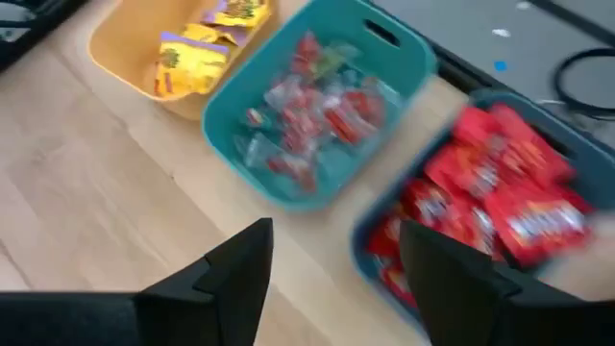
**Question:** Do you know how far the fingertips are from the dark teal bin at [588, 160]? In cm, please.
**Answer:** 26.4 cm

